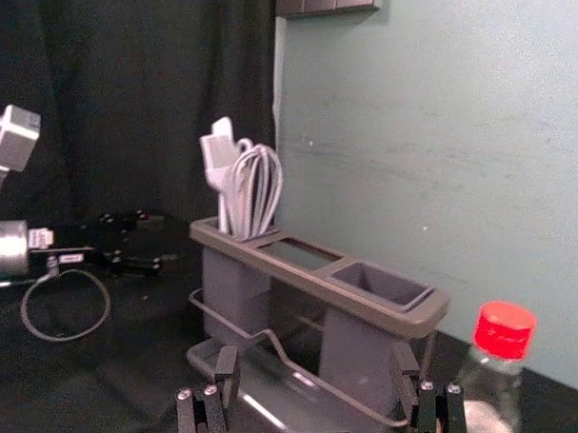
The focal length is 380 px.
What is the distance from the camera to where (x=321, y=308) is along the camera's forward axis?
545 millimetres

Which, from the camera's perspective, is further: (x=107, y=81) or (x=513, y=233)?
(x=107, y=81)

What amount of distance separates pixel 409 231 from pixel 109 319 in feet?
1.990

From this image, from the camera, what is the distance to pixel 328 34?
2.775 ft

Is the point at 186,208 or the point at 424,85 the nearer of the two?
the point at 424,85

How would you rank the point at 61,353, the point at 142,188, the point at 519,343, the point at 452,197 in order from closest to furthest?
the point at 519,343
the point at 61,353
the point at 452,197
the point at 142,188

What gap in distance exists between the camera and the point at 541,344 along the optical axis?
0.689 metres

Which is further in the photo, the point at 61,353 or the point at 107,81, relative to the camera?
the point at 107,81

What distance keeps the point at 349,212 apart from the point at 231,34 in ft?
1.648

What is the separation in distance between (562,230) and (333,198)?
466 millimetres

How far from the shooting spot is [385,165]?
2.691ft

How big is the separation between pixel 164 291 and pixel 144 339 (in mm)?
112

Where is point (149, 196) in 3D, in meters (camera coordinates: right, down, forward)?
(-0.337, -0.048, 0.908)

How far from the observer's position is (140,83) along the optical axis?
2.648 ft

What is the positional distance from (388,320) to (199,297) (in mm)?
370

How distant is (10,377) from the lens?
0.371 m

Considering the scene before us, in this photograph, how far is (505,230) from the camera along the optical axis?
691 millimetres

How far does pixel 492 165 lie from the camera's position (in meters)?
0.683

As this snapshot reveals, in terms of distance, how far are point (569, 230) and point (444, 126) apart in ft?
0.925

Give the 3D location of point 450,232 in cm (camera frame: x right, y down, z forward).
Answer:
(32.8, 3.3, 75.7)

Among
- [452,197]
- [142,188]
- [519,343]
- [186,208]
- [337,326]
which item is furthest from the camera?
[186,208]

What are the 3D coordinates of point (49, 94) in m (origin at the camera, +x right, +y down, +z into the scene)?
(-0.454, -0.232, 0.706)

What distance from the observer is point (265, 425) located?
0.335 meters
